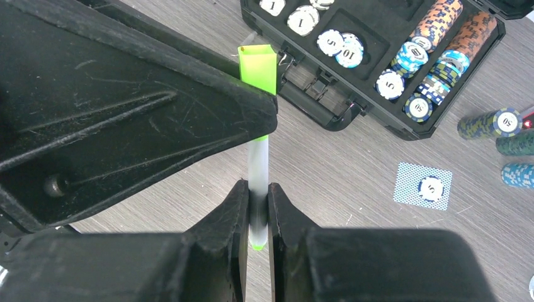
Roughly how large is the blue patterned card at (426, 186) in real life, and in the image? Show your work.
Physical span: about 8.6 cm
Endpoints: (396, 181), (449, 191)
Span in the image = sqrt((449 - 396)^2 + (191 - 181)^2) = 54 px
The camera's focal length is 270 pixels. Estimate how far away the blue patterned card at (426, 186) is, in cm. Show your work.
Depth = focal length * physical span / span in the image = 270 * 8.6 / 54 = 43.0 cm
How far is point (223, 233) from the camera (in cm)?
7.9
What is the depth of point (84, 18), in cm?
6.3
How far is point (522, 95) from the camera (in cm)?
43.5
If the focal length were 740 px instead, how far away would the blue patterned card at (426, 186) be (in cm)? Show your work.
Depth = focal length * physical span / span in the image = 740 * 8.6 / 54 = 117.9 cm
